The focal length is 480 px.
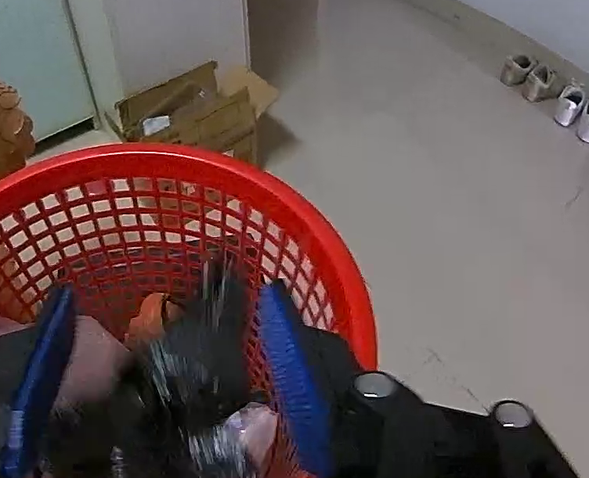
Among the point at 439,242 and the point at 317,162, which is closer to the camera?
the point at 439,242

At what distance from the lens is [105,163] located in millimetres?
227

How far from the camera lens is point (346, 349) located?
98mm

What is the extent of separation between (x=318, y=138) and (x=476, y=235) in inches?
19.11

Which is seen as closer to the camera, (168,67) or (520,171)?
(168,67)

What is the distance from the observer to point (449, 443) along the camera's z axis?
77mm

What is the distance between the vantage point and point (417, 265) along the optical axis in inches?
40.36

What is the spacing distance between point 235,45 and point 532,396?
98.9 cm

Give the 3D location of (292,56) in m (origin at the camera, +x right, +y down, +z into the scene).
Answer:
(0.010, -0.598, 1.526)

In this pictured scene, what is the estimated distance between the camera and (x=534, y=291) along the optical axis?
0.99 metres

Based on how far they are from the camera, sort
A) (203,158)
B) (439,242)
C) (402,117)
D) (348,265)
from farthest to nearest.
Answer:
(402,117) > (439,242) > (203,158) > (348,265)

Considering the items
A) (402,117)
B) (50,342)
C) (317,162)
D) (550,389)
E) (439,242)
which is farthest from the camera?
(402,117)

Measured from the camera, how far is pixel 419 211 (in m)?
1.12

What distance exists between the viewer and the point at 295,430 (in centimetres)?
8.9

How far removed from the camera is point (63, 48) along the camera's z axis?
1007 mm

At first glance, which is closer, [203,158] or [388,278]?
[203,158]

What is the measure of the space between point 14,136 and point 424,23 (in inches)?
64.94

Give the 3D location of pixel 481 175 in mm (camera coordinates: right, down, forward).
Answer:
(500, -149, 1203)

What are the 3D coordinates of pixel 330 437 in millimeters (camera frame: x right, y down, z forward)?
(8, 33, 76)

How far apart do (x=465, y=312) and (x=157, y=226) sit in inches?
33.18

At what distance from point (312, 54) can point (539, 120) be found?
2.587 feet

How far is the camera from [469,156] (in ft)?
4.09

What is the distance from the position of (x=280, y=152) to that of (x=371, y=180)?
0.24 meters
